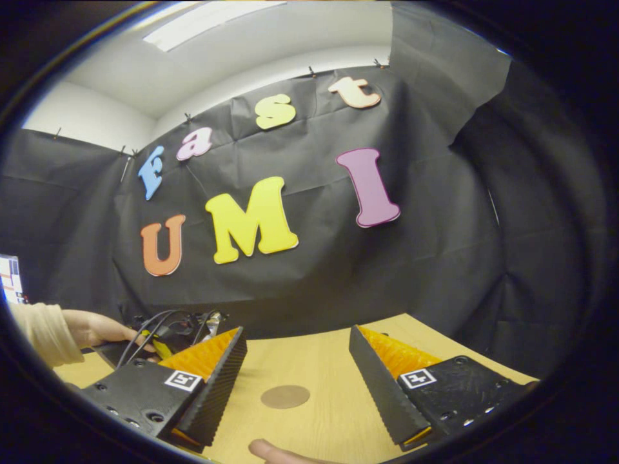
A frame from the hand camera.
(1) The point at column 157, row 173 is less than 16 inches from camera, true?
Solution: no
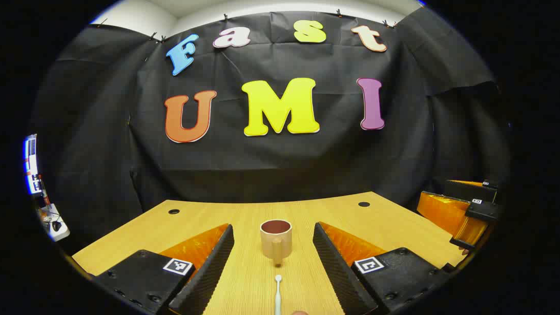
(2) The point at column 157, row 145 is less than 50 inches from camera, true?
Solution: yes
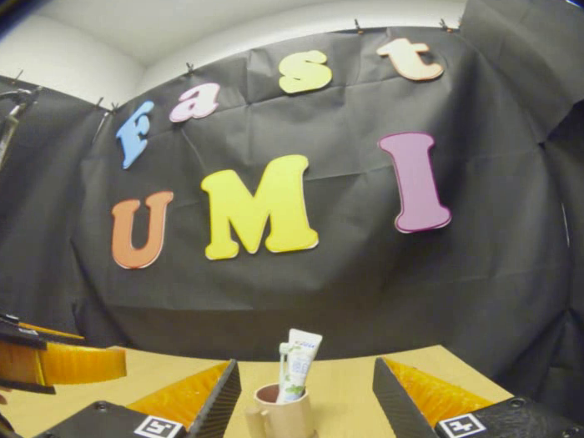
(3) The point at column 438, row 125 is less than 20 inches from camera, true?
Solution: no
